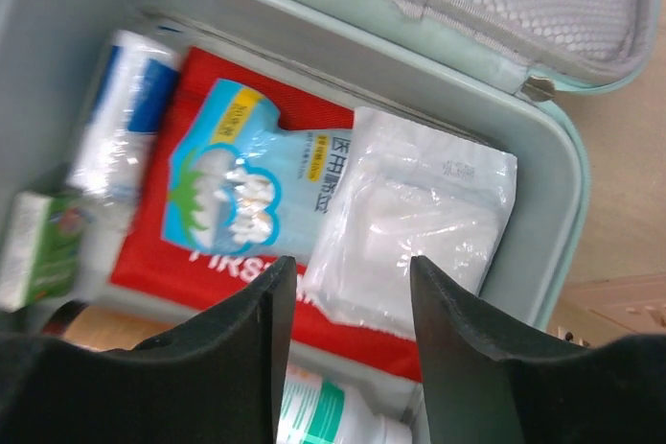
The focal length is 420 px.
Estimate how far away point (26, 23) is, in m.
0.164
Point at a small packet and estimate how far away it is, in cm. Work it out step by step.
Pixel: (37, 266)
Endpoints: (27, 304), (55, 197)
Apparent size = sqrt((55 - 27)^2 + (304 - 197)^2) = 111 px
Physical size: about 5.5 cm
Distance = focal length * physical size / apparent size = 420 * 5.5 / 111 = 20.8 cm
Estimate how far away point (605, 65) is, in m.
0.169
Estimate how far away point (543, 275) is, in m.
0.184
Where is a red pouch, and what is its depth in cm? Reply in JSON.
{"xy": [156, 270], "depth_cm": 22.7}
